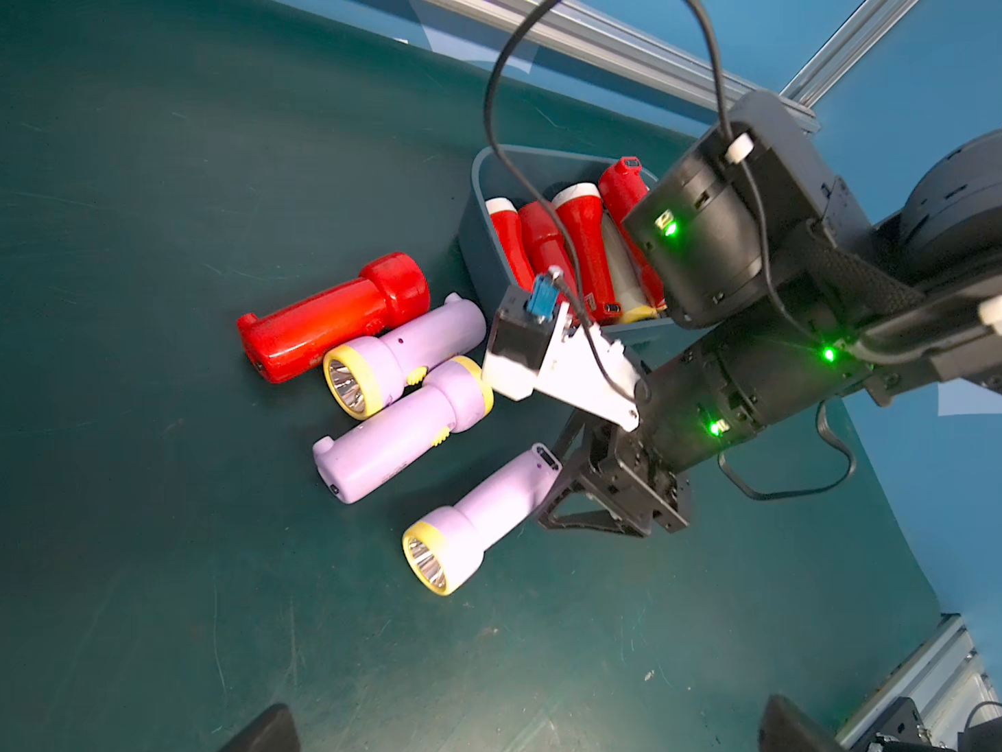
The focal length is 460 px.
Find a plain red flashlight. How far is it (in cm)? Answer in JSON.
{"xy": [335, 316], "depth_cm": 29.4}
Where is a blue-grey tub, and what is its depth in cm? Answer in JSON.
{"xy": [473, 235], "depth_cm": 36.5}
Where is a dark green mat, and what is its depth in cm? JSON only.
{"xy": [92, 570], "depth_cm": 22.6}
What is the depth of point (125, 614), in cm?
22.6
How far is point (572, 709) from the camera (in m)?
0.32
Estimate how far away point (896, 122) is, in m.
0.65
